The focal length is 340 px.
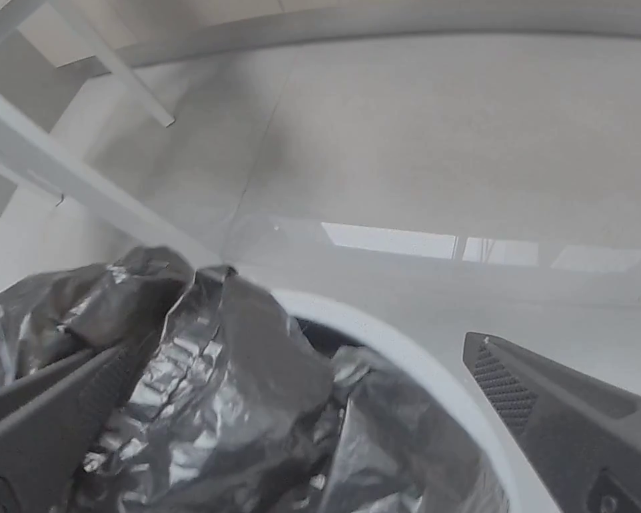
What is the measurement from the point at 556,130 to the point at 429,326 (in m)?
0.321

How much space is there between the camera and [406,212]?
43.6 centimetres

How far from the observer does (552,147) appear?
0.405m

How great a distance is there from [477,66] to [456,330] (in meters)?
0.411

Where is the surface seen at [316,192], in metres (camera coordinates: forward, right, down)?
(0.484, -0.006, -0.090)

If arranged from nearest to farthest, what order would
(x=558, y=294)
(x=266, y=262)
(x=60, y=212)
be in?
(x=558, y=294) < (x=266, y=262) < (x=60, y=212)

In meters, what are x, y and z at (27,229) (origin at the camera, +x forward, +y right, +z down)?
(0.651, -0.684, -0.027)

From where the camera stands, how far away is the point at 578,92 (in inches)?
16.33

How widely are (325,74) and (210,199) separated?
1.009 feet

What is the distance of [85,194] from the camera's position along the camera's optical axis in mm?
270

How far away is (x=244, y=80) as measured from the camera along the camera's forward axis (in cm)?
62.1

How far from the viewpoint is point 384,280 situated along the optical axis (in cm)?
41.6

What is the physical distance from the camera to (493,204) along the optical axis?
407mm

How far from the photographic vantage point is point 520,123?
42.9 centimetres

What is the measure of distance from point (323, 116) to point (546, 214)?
1.182ft

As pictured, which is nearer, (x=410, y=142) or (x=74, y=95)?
(x=410, y=142)

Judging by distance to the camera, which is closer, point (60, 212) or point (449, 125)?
point (449, 125)

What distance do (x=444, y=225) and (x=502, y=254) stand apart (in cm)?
7.8

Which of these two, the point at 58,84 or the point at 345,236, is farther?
the point at 58,84

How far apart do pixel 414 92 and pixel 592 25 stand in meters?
0.355

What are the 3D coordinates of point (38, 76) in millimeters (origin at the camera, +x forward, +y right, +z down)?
(717, -831, -482)

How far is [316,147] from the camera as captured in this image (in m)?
0.511

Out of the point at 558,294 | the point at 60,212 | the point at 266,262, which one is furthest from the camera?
the point at 60,212
